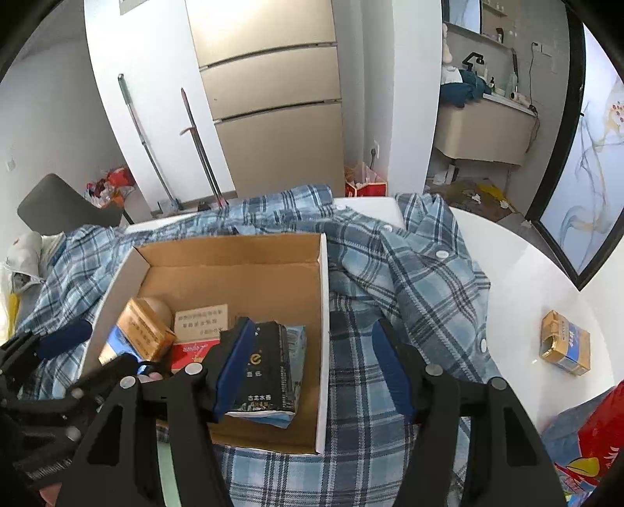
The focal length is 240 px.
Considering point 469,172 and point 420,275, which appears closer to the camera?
point 420,275

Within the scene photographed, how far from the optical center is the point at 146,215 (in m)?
1.685

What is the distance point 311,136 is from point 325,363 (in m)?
0.949

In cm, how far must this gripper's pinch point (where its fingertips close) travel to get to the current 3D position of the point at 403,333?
8.2

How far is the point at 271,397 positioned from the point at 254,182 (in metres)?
1.049

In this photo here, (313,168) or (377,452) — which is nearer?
(377,452)

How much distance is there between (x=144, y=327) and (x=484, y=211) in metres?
1.851

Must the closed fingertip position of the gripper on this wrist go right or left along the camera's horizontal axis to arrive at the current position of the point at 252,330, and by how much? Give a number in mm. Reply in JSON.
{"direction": "left", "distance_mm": 29}

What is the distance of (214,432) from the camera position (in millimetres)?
143

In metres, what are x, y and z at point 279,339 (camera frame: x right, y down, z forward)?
(-0.021, 0.053, 0.154)

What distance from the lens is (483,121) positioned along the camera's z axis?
83.9cm

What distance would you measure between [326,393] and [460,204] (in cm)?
170.4

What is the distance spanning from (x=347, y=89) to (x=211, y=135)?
877mm

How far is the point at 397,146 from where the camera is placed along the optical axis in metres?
1.029

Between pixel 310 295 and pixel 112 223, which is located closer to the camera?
pixel 310 295

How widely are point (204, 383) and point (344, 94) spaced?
1.529m

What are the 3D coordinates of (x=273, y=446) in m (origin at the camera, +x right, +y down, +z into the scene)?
(-0.025, 0.124, 0.123)

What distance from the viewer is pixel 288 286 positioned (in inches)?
9.15

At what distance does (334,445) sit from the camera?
0.453ft

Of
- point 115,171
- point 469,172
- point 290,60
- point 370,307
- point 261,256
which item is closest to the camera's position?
point 370,307

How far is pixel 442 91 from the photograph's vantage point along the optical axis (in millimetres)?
803

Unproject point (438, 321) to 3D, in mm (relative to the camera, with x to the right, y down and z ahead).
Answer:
(92, 44, 153)

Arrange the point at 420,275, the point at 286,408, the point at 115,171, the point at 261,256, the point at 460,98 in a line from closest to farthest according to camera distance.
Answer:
1. the point at 286,408
2. the point at 420,275
3. the point at 261,256
4. the point at 460,98
5. the point at 115,171

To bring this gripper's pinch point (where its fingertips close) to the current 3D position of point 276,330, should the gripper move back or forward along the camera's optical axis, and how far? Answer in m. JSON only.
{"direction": "forward", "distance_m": 0.028}

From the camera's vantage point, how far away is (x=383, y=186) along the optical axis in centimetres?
120.0

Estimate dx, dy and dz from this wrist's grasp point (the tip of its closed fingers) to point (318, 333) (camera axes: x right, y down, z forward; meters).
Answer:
(0.005, 0.026, 0.070)

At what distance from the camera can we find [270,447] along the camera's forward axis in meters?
0.118
